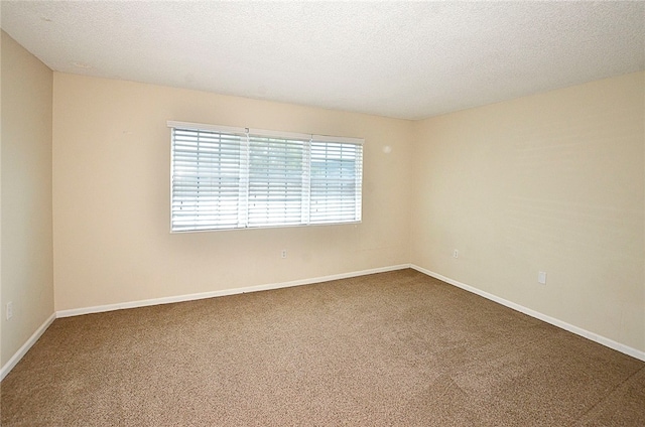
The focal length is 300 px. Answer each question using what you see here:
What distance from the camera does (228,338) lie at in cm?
279

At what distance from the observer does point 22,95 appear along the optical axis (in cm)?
243

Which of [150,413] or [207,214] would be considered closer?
[150,413]

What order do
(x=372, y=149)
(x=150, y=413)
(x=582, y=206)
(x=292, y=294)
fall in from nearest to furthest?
1. (x=150, y=413)
2. (x=582, y=206)
3. (x=292, y=294)
4. (x=372, y=149)

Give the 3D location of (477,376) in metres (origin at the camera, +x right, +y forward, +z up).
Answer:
(1.18, 2.28, -1.24)

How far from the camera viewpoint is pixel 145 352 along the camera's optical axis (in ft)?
8.25

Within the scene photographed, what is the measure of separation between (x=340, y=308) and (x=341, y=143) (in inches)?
91.9

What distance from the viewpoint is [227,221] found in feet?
12.2

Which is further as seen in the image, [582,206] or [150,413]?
[582,206]

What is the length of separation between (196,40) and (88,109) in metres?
1.67

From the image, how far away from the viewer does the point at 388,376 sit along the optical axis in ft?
7.45

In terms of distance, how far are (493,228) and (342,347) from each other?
258 centimetres

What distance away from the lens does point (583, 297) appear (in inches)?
118

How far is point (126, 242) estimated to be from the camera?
3.32m

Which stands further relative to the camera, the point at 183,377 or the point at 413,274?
the point at 413,274

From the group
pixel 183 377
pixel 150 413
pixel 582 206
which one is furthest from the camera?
pixel 582 206

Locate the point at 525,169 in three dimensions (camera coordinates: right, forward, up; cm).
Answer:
(236, 348, 51)

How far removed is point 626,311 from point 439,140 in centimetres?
294

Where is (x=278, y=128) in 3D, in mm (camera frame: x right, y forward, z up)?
(-584, 3988, 1134)

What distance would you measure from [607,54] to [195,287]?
4558 millimetres

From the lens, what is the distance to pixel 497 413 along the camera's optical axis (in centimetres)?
190

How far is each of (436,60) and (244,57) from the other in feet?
5.38

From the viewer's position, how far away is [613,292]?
9.16ft
